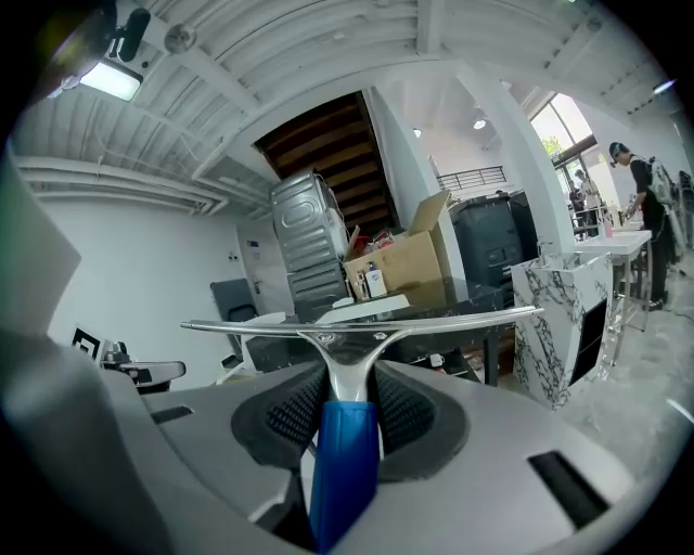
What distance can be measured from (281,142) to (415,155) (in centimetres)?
156.7

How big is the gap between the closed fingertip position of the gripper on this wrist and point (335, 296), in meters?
1.25

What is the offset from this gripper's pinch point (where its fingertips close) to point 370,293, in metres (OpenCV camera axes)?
(0.129, 0.028, 0.854)

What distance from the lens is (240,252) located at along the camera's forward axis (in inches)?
102.70

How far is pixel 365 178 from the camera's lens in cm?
217.5

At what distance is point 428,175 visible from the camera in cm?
104.1

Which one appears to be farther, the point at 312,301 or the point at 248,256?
the point at 248,256

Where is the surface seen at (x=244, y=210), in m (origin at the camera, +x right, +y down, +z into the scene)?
(-2.137, -1.401, 2.854)

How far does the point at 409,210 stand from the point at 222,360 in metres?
3.16

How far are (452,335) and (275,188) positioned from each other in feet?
5.57

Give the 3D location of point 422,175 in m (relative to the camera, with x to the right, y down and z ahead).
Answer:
(0.547, -0.789, 1.052)

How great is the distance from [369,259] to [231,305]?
2137 millimetres

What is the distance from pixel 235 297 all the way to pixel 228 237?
110.5 centimetres

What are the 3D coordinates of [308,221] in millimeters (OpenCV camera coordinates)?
(-348, -490, 1318)

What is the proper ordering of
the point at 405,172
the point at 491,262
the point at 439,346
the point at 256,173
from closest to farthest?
the point at 439,346, the point at 491,262, the point at 405,172, the point at 256,173

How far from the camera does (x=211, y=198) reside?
6.088 ft

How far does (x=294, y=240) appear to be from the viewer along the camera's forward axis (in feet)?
4.46

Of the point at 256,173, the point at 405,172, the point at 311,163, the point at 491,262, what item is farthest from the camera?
the point at 256,173

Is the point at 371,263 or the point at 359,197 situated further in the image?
the point at 359,197

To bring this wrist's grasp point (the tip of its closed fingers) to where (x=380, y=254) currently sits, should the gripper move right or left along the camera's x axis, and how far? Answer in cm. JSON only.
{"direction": "right", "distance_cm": 18.4}

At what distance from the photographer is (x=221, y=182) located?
5.536 feet

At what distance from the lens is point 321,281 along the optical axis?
1357 mm

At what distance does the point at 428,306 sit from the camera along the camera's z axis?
1.695ft

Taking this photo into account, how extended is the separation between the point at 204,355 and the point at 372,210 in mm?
3359

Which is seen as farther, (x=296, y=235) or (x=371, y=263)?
(x=296, y=235)

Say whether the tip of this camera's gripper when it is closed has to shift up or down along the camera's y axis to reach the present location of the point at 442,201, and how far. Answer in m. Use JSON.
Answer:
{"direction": "up", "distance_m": 0.497}

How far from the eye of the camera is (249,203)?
262.8cm
